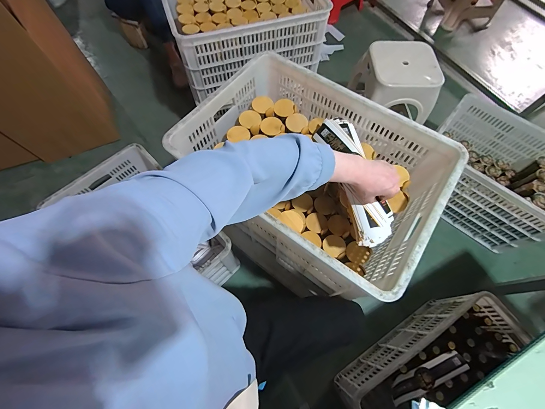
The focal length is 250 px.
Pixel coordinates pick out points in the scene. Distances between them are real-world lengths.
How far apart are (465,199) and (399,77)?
0.586 metres

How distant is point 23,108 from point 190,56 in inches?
37.34

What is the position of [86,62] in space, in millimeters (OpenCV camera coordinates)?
(-1042, -795, 1401)

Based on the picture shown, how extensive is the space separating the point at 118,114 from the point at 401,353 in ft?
6.405

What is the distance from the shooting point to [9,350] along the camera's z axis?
145 mm

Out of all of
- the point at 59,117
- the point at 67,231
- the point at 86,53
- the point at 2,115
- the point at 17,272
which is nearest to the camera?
the point at 17,272

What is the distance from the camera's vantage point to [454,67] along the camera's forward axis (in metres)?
1.668

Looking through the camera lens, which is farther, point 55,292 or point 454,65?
point 454,65

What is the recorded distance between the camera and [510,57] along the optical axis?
1697 mm

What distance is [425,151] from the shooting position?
64.1 centimetres

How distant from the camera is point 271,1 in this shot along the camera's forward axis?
1040mm

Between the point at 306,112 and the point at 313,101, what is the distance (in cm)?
4.4

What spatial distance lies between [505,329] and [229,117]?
3.675ft

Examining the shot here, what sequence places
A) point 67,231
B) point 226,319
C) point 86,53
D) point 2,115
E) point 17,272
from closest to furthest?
1. point 17,272
2. point 67,231
3. point 226,319
4. point 2,115
5. point 86,53

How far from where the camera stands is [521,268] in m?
1.101

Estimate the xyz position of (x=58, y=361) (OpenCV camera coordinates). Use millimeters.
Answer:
(-138, 101, 162)

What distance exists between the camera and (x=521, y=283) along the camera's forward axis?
90.4 cm

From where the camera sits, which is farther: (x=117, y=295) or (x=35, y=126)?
(x=35, y=126)

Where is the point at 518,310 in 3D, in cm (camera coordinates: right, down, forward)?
(104.0, 44.8, 105.8)

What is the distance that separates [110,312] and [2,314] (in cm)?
5.4

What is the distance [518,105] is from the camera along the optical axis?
153.2 cm

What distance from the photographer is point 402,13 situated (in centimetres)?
186.7

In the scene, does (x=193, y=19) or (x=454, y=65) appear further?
(x=454, y=65)
